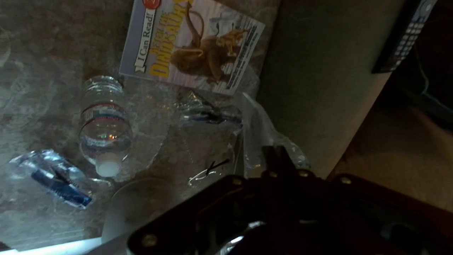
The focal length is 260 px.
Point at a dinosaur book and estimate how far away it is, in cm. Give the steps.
Pixel: (192, 38)
Endpoints: (128, 29), (252, 53)
Span in the image = sqrt((252 - 128)**2 + (53 - 29)**2) = 126 px
True span ~ 22.1 cm
Distance = focal length * true span / span in the image = 260 * 22.1 / 126 = 45.6 cm
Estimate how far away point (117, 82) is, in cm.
43.8
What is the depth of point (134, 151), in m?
0.480
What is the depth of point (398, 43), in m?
0.412
